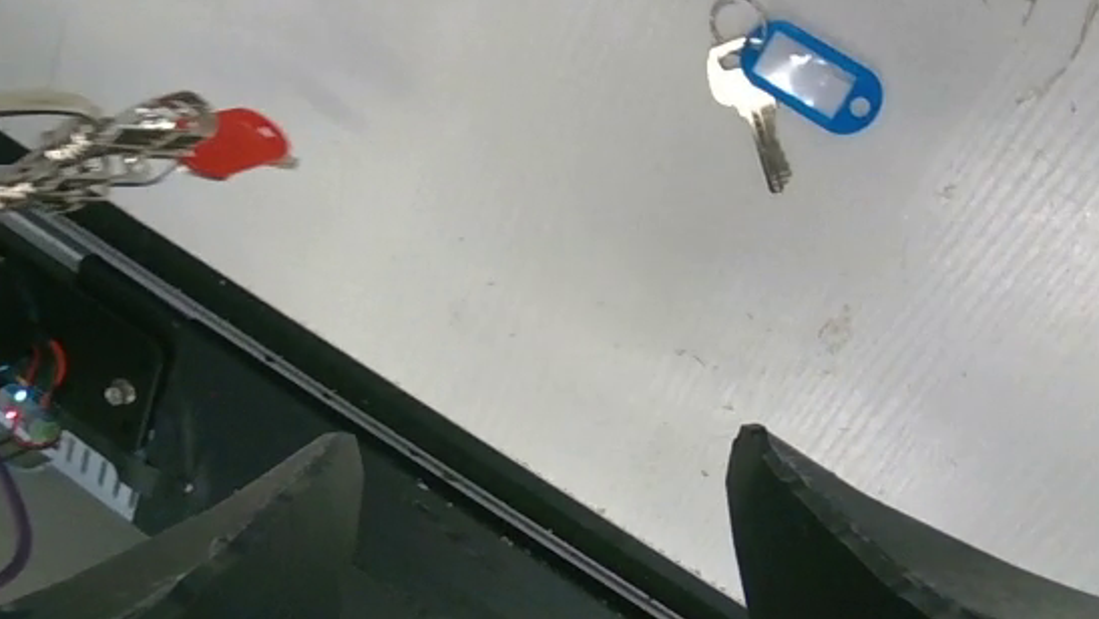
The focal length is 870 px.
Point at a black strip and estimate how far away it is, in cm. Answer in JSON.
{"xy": [326, 364], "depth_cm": 38.7}
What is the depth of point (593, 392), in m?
0.340
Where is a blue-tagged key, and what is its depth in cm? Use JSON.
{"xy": [812, 77], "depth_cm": 28.0}
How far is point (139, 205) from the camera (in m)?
0.394
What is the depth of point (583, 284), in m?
0.328
